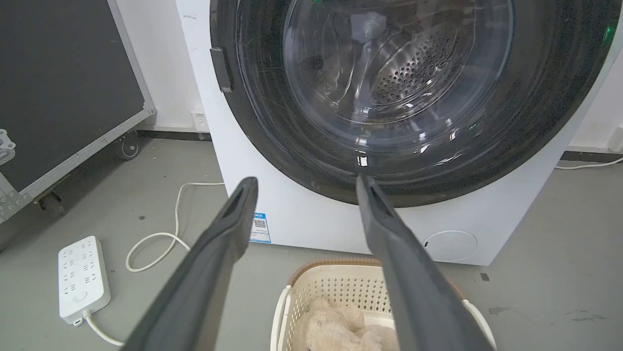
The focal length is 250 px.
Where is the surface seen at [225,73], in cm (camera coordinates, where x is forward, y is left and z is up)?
(35.2, 12.4, 14.7)

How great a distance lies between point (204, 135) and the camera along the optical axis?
1.148 meters

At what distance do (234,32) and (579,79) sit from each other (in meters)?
0.436

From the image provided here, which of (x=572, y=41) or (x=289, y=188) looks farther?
(x=289, y=188)

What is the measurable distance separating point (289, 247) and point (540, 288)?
23.76 inches

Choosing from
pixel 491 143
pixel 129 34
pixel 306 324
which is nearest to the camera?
pixel 491 143

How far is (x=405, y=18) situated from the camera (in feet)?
1.100

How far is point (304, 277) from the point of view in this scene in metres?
0.450

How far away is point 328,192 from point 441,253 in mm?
325

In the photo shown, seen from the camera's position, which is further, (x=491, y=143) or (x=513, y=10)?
(x=491, y=143)

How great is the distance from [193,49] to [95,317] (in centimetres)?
61.9

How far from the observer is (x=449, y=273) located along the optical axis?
0.589 m

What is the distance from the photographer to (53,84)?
27.37 inches

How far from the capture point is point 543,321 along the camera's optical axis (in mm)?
491

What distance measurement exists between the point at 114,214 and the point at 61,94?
40.4 cm

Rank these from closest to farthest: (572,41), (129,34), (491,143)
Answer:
(572,41) → (491,143) → (129,34)

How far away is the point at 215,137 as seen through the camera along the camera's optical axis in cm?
46.2

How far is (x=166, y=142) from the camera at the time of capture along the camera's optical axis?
118.3cm

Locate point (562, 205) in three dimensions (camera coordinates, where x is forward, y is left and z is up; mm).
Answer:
(743, -794, -95)

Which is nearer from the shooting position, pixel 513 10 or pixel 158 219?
pixel 513 10

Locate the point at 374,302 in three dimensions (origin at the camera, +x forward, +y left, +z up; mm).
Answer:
(496, -126, -253)

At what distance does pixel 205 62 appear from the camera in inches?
14.86

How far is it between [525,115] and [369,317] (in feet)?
1.457
